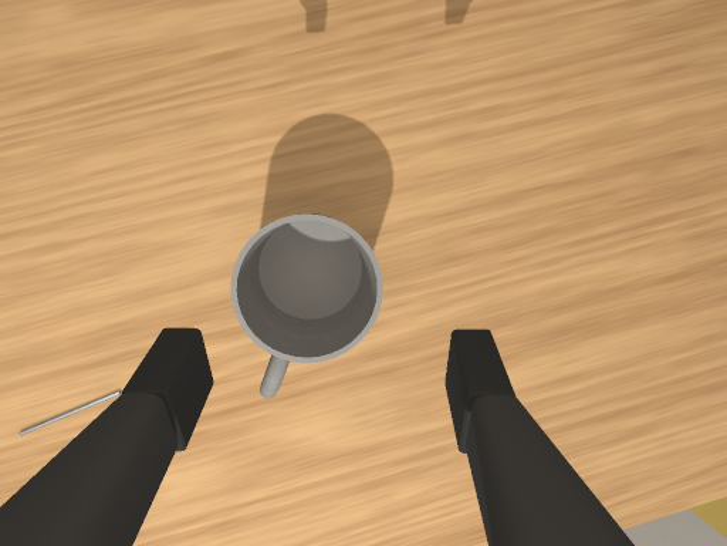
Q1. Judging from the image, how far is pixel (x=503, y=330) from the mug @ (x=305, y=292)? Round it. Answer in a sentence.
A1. My estimate is 15 cm.

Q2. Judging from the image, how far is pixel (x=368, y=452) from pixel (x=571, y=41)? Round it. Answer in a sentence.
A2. My estimate is 33 cm.

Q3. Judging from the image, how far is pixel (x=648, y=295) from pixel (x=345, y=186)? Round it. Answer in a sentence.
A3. My estimate is 25 cm.

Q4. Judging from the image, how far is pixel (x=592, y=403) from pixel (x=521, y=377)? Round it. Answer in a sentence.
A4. My estimate is 6 cm.

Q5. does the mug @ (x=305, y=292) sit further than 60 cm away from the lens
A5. No.

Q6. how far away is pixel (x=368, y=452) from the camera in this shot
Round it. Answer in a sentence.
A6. I'd estimate 32 cm.

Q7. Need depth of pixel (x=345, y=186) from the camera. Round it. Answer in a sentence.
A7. Its depth is about 29 cm.

